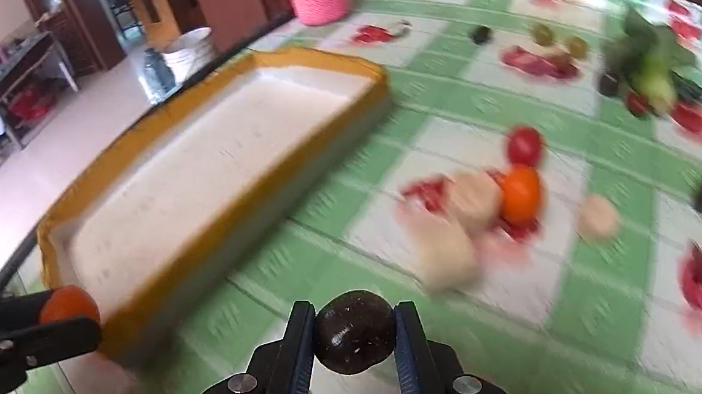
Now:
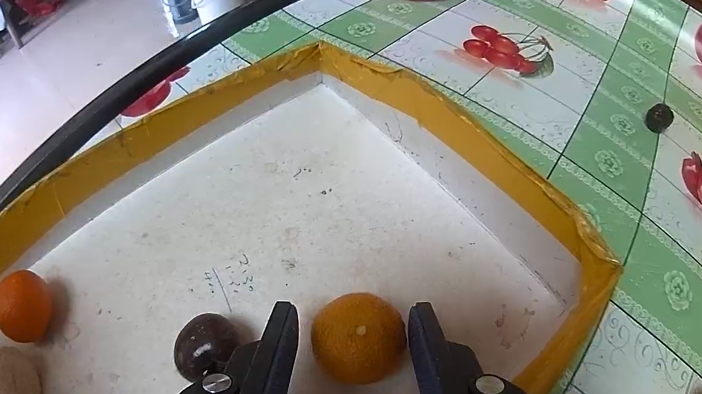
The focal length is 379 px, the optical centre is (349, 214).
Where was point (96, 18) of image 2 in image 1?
[89, 112]
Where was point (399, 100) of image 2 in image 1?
[304, 62]
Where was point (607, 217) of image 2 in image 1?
[430, 85]
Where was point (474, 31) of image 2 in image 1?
[360, 30]
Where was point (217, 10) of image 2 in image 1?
hidden
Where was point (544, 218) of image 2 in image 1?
[364, 77]
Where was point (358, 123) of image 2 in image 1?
[292, 83]
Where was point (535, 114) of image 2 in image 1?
[389, 56]
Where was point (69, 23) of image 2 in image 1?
[65, 121]
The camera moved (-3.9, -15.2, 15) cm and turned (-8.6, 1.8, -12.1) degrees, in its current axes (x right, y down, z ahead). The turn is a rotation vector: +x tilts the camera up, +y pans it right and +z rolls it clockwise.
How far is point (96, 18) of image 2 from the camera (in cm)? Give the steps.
Same point in image 1: (89, 112)
Lens distortion: too large to triangulate
Estimated depth ~ 202.8 cm
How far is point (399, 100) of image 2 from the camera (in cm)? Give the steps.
Same point in image 1: (304, 62)
Lens distortion: too large to triangulate
Estimated depth ~ 16.6 cm
